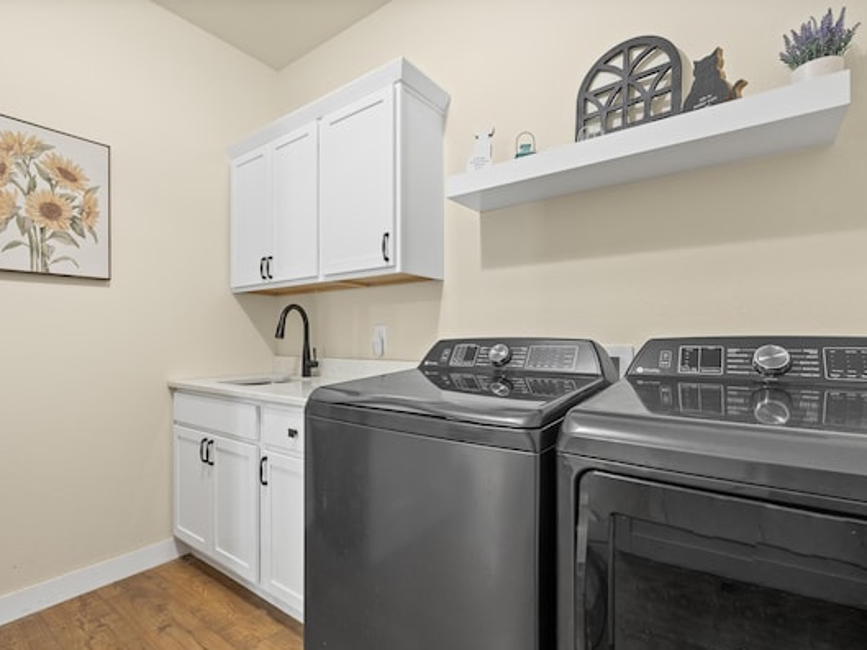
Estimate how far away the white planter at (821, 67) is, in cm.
113.5
